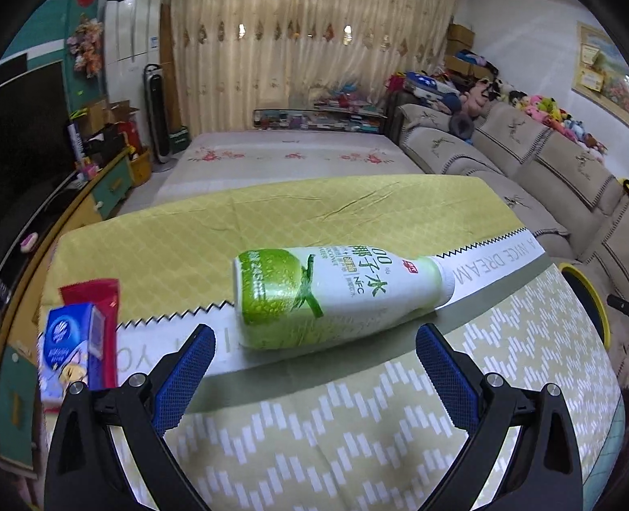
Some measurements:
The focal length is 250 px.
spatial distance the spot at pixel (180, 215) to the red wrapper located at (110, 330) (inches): 4.7
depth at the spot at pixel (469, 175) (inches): 47.1
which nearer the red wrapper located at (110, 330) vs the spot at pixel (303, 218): red wrapper located at (110, 330)
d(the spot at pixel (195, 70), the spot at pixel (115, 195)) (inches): 58.5
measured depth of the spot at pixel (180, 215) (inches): 7.9
